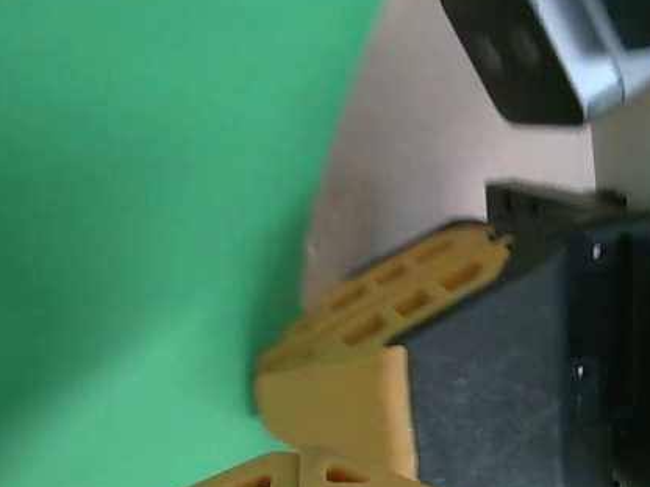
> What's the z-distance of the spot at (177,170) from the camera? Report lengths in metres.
Its depth is about 0.116 m.
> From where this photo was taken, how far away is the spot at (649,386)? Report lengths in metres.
Looks like 0.129 m.
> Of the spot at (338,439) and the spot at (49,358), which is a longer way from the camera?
The spot at (338,439) is further.
